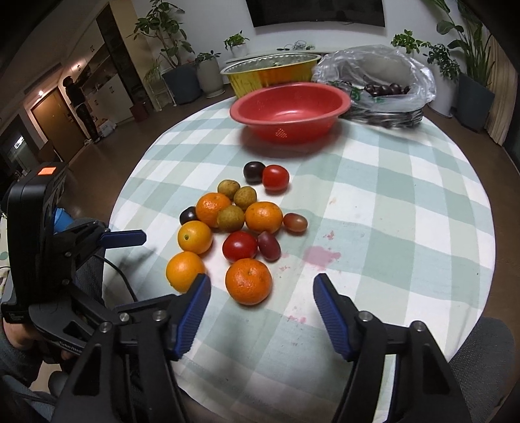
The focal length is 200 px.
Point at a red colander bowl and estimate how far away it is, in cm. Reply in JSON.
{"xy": [298, 112], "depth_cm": 34.1}
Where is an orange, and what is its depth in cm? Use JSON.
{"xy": [248, 278], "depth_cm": 15.1}
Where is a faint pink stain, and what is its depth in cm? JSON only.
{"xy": [317, 256], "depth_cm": 18.0}
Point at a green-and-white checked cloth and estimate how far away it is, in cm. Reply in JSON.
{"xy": [396, 209], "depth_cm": 18.7}
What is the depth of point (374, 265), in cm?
16.1
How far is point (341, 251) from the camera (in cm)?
17.7
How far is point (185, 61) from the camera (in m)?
1.678
